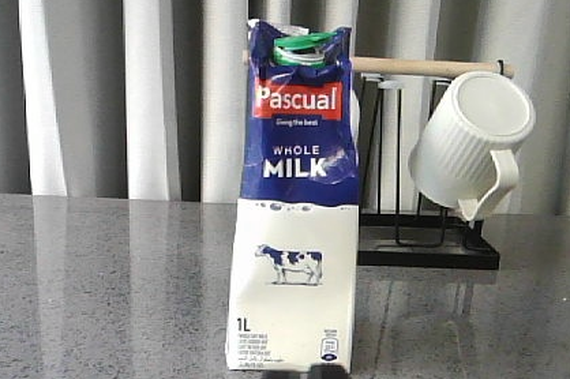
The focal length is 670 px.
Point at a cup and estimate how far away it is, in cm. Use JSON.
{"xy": [461, 160], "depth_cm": 54.9}
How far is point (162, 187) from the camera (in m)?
0.758
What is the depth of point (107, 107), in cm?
75.5
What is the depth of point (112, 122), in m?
0.764
